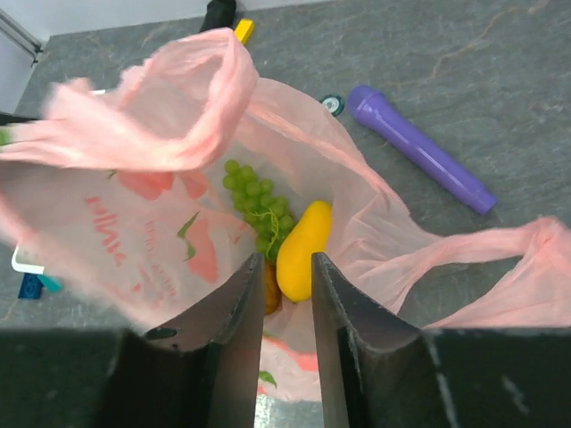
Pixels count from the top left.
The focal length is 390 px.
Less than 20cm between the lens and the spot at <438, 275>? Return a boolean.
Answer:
False
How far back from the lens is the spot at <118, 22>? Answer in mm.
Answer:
800mm.
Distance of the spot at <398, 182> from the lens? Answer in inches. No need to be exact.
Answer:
20in.
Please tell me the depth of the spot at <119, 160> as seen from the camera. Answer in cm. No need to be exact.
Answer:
13cm.
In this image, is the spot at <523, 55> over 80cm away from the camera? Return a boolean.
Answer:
False
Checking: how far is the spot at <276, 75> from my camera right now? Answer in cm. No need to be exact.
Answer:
62cm.
